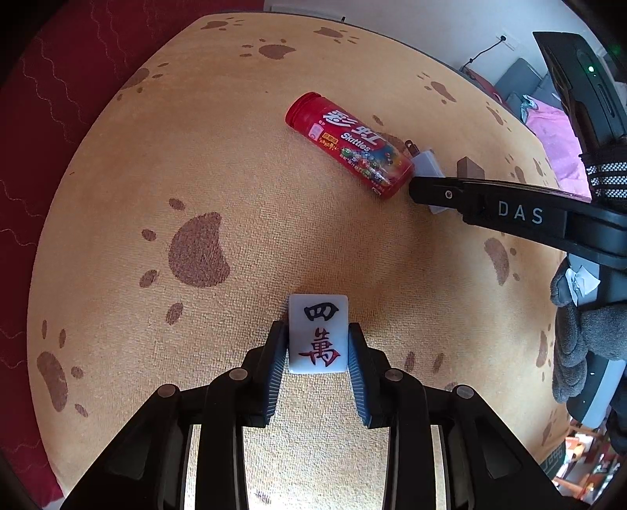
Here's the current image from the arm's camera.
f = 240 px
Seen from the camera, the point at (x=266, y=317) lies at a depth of 4.9 inches.
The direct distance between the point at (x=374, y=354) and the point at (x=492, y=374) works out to 6.0 inches.
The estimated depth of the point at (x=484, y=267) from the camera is 6.7 inches.
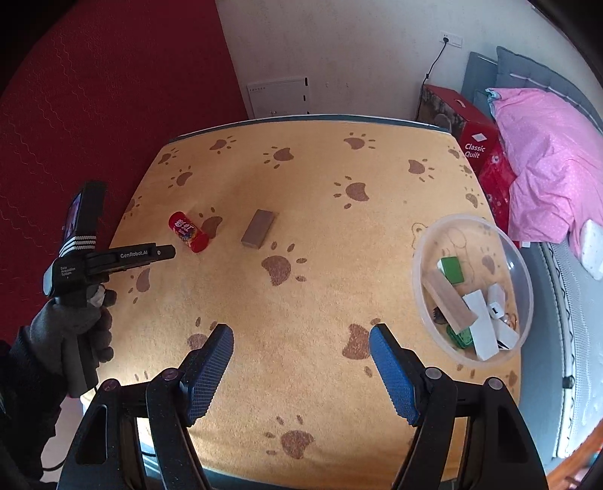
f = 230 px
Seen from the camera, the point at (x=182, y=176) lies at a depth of 16.9 inches.
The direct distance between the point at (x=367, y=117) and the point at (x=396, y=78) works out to 45.3 inches.
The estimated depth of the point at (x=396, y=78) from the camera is 41.7 inches.
